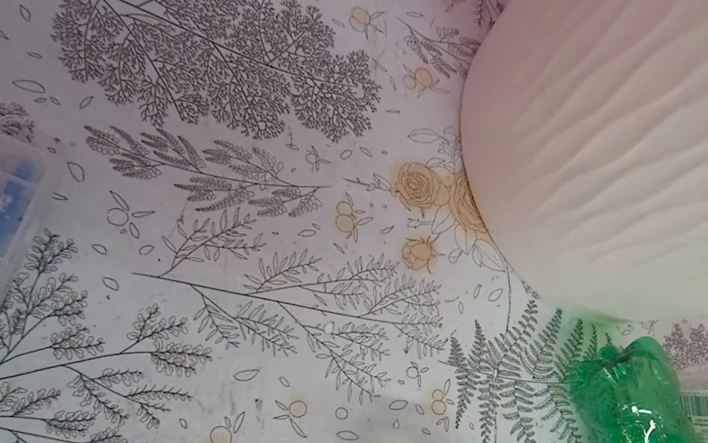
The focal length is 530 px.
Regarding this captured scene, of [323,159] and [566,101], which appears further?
[323,159]

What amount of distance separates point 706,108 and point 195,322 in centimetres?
23.4

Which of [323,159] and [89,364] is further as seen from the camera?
[323,159]

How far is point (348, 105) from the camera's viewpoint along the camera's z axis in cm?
33.0

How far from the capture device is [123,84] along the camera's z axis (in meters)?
0.30

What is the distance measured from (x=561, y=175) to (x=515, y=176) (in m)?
0.04

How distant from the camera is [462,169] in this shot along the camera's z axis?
34.1 centimetres

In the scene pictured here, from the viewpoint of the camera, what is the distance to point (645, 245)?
231 millimetres

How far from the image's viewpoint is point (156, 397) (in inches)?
10.02

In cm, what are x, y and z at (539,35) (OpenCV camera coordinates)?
(9.1, -8.3, 26.5)

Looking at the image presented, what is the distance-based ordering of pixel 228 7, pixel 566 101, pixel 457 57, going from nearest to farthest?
1. pixel 566 101
2. pixel 228 7
3. pixel 457 57

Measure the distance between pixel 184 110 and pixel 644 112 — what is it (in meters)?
0.22

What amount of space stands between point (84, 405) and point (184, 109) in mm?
139

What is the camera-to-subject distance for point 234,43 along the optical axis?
32.0 centimetres

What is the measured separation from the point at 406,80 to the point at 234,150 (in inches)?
4.48

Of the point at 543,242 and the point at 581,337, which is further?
the point at 581,337

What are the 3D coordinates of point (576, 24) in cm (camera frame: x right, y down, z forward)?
(9.7, -7.8, 23.4)

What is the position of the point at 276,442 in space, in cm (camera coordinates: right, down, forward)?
(-3.8, 10.2, 26.1)

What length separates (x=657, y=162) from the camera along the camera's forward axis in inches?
8.04

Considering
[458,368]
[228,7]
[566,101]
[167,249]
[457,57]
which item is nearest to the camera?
[566,101]

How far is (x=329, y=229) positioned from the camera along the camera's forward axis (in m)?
0.30

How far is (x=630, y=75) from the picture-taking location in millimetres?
206

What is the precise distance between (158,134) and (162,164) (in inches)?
0.56
